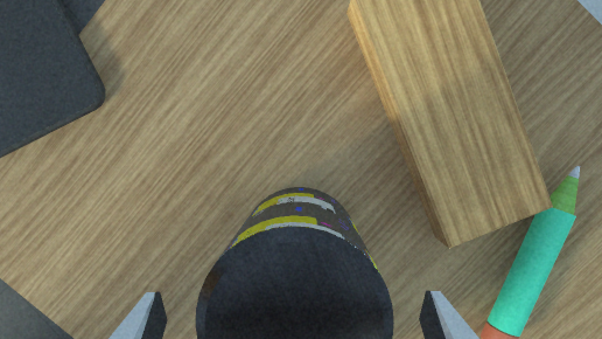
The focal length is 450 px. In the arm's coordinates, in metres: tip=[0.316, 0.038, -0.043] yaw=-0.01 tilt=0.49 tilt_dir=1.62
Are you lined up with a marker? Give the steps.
Marker: pixel (532, 266)
Where the gripper would land: (293, 304)
Gap right in the image ≈ 0.128 m
Gap up in the image ≈ -0.018 m (measured parallel to the ground, though from here the point appears above the landing spot)
Image right, in the arm's axes = (cos(yaw), sin(yaw)) = (cos(-0.01), sin(-0.01)) = (1.000, -0.010)
Image up, in the arm's axes = (-sin(yaw), cos(yaw)) = (0.010, 1.000)
Move = gap right × image right + gap up × image up = 0.128 × (1.000, -0.010) + (-0.018) × (0.010, 1.000) = (0.128, -0.019) m
Target = tip + move = (0.316, 0.038) + (0.128, -0.019) = (0.444, 0.019) m
Length of the move = √(0.128² + (-0.019)²) = 0.129 m
Lined up (within 0.02 m)? 0.129 ≥ 0.02, so no
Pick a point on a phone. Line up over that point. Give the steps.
Phone: pixel (0, 82)
Where the gripper would land: (293, 304)
Gap right in the image ≈ -0.165 m
Gap up in the image ≈ 0.084 m
Image right, in the arm's axes = (cos(yaw), sin(yaw)) = (cos(-0.01), sin(-0.01)) = (1.000, -0.010)
Image up, in the arm's axes = (-sin(yaw), cos(yaw)) = (0.010, 1.000)
Move = gap right × image right + gap up × image up = -0.165 × (1.000, -0.010) + 0.084 × (0.010, 1.000) = (-0.164, 0.086) m
Target = tip + move = (0.316, 0.038) + (-0.164, 0.086) = (0.152, 0.124) m
Length of the move = √((-0.164)² + 0.086²) = 0.185 m
Already lined up (within 0.02 m)? 0.185 ≥ 0.02, so no
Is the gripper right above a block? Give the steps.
Block: pixel (449, 100)
Where the gripper would land: (293, 304)
Gap right in the image ≈ 0.075 m
Gap up in the image ≈ 0.071 m
Image right, in the arm's axes = (cos(yaw), sin(yaw)) = (cos(-0.01), sin(-0.01)) = (1.000, -0.010)
Image up, in the arm's axes = (-sin(yaw), cos(yaw)) = (0.010, 1.000)
Move = gap right × image right + gap up × image up = 0.075 × (1.000, -0.010) + 0.071 × (0.010, 1.000) = (0.076, 0.070) m
Target = tip + move = (0.316, 0.038) + (0.076, 0.070) = (0.392, 0.108) m
Length of the move = √(0.076² + 0.070²) = 0.103 m
Lined up (within 0.02 m)? 0.103 ≥ 0.02, so no
